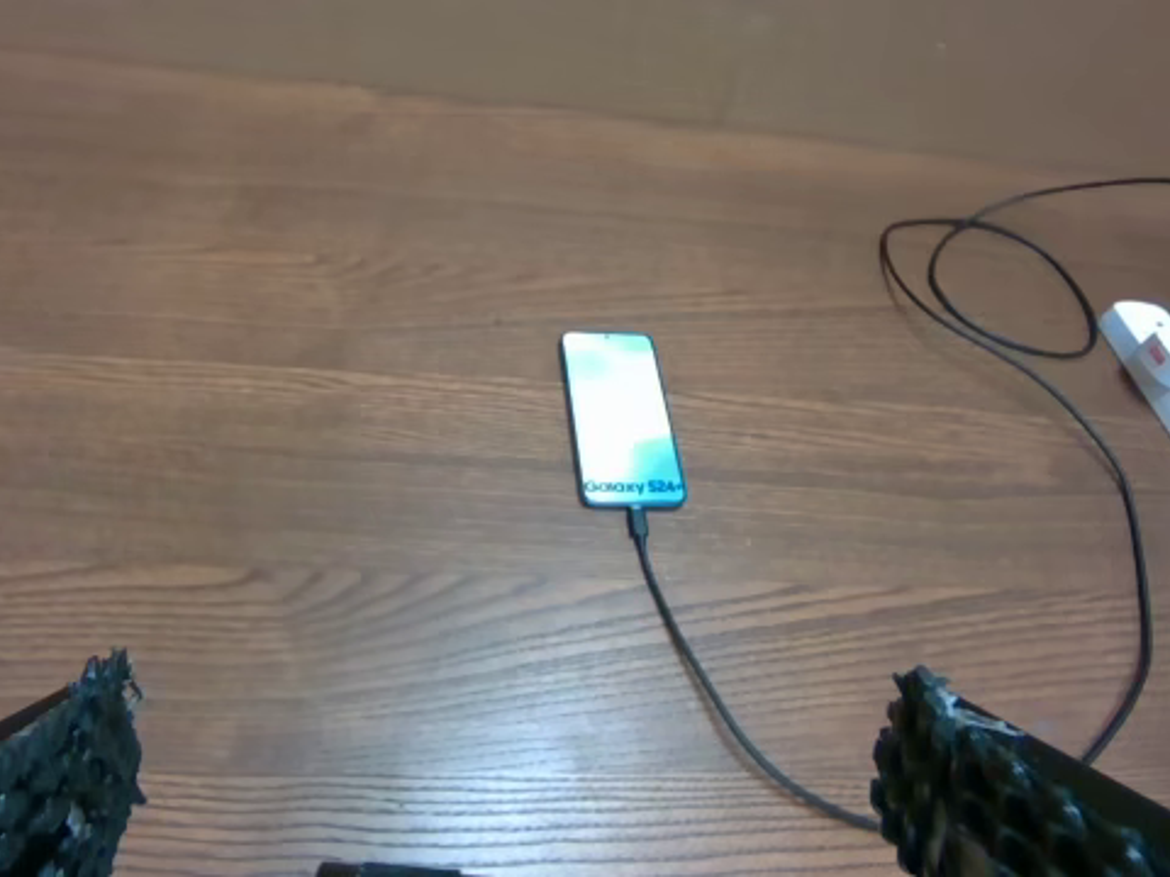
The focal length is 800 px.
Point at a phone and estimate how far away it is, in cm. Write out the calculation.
Location: (622, 429)
Opposite edges: (570, 426), (667, 414)
Apparent size = √((667 - 570)² + (426 - 414)²) = 98 px
True size ≈ 7.5 cm
Distance from the camera = focal length · true size / apparent size = 800 · 7.5 / 98 = 61.2 cm
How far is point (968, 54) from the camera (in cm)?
80.3
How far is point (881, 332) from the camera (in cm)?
69.7
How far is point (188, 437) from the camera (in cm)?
53.3
